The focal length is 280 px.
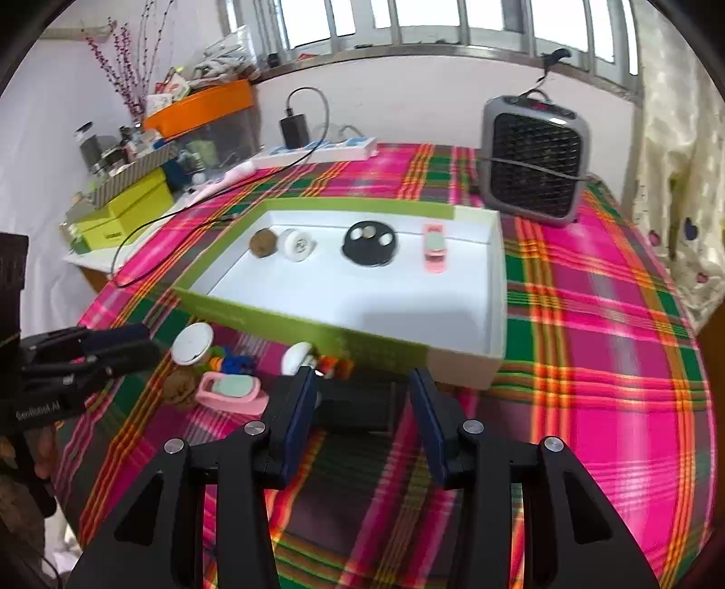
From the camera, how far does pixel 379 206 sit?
24.5cm

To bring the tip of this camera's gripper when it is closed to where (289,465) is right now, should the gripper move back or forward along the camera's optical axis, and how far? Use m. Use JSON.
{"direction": "back", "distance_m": 0.061}

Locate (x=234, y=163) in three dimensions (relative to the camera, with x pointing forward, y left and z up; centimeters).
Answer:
(56.7, 30.7, 34.1)

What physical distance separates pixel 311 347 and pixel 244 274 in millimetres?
128

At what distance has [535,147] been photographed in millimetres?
194

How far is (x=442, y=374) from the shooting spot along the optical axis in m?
0.146

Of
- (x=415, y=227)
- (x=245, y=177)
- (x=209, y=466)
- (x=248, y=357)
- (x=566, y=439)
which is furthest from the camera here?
(x=245, y=177)

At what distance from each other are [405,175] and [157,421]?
0.403 meters

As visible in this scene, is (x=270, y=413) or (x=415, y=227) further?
(x=415, y=227)

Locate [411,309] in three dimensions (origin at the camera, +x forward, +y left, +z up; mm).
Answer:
(193, -36, -4)

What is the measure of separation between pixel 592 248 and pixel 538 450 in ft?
0.876

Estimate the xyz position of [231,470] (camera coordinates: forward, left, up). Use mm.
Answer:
(57, 34, -43)

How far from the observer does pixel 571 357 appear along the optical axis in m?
0.145

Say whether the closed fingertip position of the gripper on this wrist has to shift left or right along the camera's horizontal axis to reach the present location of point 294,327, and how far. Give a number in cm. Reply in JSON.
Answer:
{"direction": "left", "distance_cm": 4.0}

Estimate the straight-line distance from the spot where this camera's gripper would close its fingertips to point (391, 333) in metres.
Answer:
0.057

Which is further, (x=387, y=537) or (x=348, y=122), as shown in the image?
(x=348, y=122)

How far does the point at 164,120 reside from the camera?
409mm

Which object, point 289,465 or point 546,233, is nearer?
point 289,465

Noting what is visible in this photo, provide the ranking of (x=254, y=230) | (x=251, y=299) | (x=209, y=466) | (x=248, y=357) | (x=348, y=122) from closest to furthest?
(x=209, y=466)
(x=248, y=357)
(x=251, y=299)
(x=254, y=230)
(x=348, y=122)

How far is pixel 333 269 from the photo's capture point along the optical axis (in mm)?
233

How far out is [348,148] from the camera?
420mm

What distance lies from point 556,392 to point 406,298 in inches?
4.86

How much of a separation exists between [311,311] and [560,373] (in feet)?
0.588

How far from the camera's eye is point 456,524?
9.7cm

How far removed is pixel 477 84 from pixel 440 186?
0.315 m

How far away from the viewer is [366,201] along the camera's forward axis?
245mm

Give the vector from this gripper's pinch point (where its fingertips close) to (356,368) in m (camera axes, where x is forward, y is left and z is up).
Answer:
(0.038, 0.004, -0.003)
